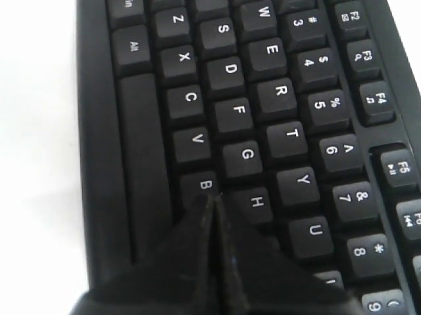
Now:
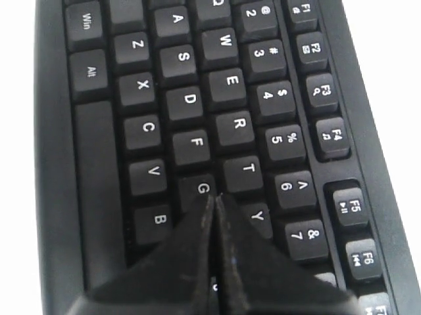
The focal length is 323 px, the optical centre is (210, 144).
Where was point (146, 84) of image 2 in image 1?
[187, 56]
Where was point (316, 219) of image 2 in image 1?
[364, 181]
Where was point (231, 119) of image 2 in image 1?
[272, 86]
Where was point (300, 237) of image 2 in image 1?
[349, 199]
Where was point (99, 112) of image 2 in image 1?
[142, 84]
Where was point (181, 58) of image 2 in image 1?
[221, 30]
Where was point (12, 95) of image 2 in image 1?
[56, 75]
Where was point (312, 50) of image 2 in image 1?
[351, 17]
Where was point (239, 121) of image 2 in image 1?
[281, 88]
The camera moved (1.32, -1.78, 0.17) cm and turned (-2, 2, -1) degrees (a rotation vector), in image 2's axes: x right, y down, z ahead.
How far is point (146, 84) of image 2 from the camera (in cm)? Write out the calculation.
Match in image 1: (187, 56)
Lens distortion: small
With the camera's turn undone = (187, 56) rotated by (2, -2, 1) degrees = (177, 43)
Parallax in y = 43 - 84 = -41 px
Pixels from centre = 43 - 144 = -101 px
Depth = (focal length · move down - pixels from centre · move ahead) / parallax = (323 · (-1.78) - (-101) · 0.17) / (-41) = (-574.94 - (-17.17)) / (-41) = -557.77 / (-41) = 13.6 cm
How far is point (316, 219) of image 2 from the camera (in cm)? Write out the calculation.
Match in image 1: (364, 181)
Lens distortion: small
With the camera's turn undone = (364, 181) rotated by (2, -2, 1) degrees = (349, 172)
Parallax in y = 172 - 219 = -47 px
Pixels from centre = 172 - 144 = 28 px
Depth = (focal length · move down - pixels from centre · move ahead) / parallax = (323 · (-1.78) - 28 · 0.17) / (-47) = (-574.94 - 4.76) / (-47) = -579.7 / (-47) = 12.3 cm
